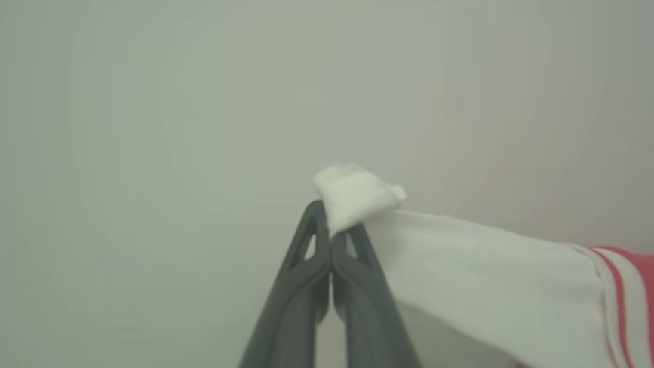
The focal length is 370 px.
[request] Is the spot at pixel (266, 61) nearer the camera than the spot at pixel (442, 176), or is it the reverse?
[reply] the spot at pixel (266, 61)
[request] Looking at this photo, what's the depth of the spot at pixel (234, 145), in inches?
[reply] about 12.9 inches
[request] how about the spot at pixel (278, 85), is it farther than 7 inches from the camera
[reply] yes
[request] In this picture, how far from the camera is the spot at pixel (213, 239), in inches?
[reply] about 13.5 inches
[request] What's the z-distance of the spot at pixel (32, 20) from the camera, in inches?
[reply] about 11.6 inches
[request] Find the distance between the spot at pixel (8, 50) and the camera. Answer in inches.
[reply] about 11.6 inches
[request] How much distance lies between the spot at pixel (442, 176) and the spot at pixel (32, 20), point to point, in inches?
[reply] about 14.9 inches
